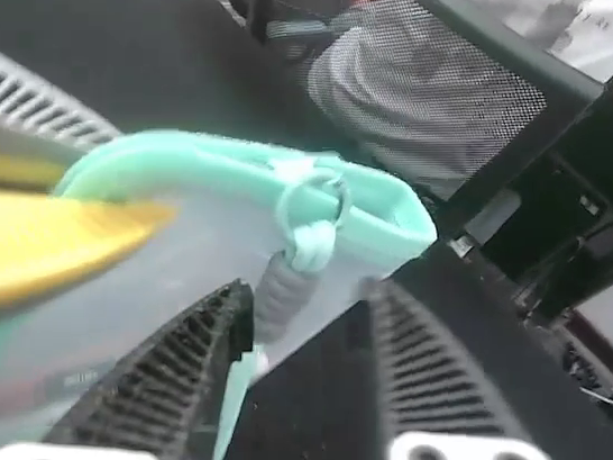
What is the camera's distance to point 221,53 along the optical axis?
570 mm

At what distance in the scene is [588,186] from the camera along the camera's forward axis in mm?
1225

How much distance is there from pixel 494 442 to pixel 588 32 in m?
0.63

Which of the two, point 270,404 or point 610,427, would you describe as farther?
point 610,427

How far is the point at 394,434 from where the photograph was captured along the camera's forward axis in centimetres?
8.4

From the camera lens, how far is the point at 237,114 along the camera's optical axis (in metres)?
0.51

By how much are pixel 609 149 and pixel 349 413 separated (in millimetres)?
1077

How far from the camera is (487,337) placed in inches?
18.31

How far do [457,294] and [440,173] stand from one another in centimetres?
20.9

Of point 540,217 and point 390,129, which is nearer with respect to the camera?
point 390,129

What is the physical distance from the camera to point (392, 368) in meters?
0.10

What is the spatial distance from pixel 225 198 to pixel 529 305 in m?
1.40

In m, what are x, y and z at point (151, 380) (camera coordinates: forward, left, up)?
(0.092, 0.028, -0.027)

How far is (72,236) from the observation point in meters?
0.12

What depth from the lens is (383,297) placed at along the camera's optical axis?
0.403 feet

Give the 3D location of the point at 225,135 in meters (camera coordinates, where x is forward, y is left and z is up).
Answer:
(0.483, 0.078, 0.090)

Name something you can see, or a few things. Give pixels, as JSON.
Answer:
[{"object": "zip ring", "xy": [311, 208]}]

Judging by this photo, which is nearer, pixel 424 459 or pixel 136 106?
pixel 424 459
